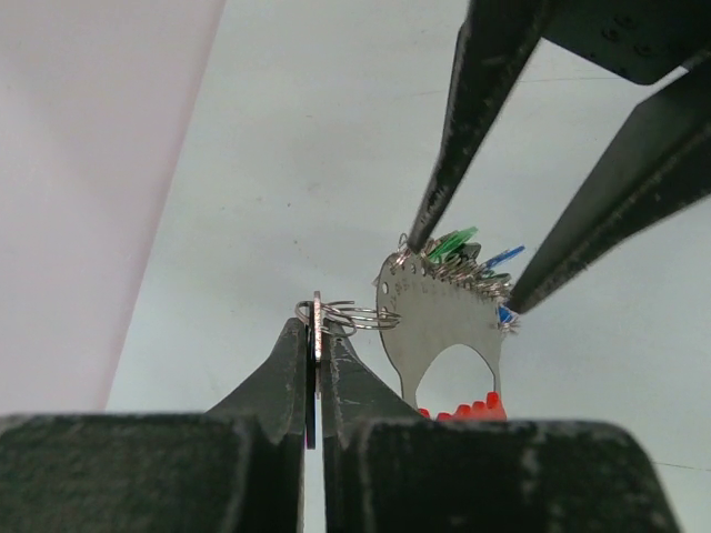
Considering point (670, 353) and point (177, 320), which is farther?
point (177, 320)

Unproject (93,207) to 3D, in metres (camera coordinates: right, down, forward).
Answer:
(-0.348, -0.079, 0.611)

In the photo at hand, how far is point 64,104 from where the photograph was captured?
555 millimetres

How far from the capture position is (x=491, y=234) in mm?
408

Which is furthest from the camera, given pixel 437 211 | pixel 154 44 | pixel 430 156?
pixel 154 44

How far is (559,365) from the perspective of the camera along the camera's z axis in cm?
36.4

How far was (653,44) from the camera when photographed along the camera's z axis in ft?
0.43

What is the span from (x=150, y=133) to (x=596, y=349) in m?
0.60

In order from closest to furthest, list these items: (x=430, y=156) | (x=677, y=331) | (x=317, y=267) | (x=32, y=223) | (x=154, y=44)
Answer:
(x=677, y=331), (x=430, y=156), (x=317, y=267), (x=32, y=223), (x=154, y=44)

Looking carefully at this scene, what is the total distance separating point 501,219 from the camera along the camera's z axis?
0.41 meters

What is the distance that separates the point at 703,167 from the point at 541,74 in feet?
1.11

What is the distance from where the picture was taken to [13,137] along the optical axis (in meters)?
0.52

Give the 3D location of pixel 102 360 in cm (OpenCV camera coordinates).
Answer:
(-37.1, 13.8, 67.4)

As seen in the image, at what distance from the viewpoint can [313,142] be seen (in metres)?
0.54

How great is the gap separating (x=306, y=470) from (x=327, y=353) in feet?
0.12

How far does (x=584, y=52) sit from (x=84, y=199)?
2.031 feet

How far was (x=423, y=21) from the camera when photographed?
0.48m

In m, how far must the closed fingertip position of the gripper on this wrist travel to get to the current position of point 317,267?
0.36

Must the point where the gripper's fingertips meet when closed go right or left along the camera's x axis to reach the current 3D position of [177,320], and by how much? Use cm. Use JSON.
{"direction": "left", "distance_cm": 22.7}

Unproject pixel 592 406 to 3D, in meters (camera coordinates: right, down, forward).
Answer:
(0.167, 0.099, 0.348)

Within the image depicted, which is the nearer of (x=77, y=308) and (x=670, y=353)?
(x=670, y=353)

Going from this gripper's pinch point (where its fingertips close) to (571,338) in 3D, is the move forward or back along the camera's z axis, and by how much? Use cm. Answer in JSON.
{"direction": "forward", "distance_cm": 21.4}

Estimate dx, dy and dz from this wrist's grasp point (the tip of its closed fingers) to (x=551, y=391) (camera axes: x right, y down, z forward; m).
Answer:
(0.157, 0.073, 0.215)

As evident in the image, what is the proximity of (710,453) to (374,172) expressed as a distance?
1.113 ft

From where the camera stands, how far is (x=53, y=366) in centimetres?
62.0

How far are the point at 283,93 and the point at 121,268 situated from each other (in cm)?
33.8
